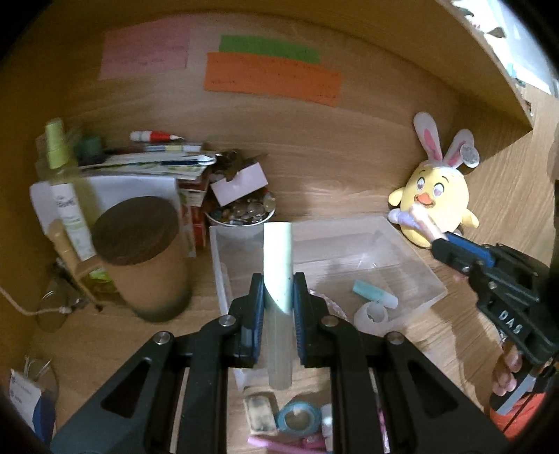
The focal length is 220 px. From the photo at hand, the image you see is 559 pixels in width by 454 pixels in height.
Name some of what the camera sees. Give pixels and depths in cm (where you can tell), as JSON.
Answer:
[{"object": "tape roll", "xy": [371, 316], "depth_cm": 23.1}, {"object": "teal tube", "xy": [374, 295], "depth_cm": 26.2}, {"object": "spray bottle", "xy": [66, 196]}, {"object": "pale green tube", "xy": [278, 265], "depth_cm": 11.6}, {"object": "clear plastic bin", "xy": [416, 260]}, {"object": "brown lidded mug", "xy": [140, 258], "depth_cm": 13.9}]

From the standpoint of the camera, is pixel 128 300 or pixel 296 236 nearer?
pixel 128 300

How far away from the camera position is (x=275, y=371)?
0.318ft

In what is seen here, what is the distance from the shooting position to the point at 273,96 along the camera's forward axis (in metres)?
0.279

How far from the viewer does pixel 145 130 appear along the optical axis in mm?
257

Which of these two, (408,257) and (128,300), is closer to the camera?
(128,300)

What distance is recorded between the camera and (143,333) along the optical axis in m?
0.184

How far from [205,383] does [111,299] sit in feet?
0.839

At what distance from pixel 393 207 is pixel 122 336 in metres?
0.564

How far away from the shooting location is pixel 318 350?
6.5 cm

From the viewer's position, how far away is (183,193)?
8.96 inches

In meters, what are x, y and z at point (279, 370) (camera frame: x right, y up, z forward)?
(0.000, -0.078, 0.097)

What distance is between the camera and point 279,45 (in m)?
0.229

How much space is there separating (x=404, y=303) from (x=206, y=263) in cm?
29.3

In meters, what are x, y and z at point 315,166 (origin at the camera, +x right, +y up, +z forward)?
(0.064, 0.108, 0.369)

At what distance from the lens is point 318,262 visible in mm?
320

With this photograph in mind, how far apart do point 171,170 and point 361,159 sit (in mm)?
334

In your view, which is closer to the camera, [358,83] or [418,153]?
[358,83]
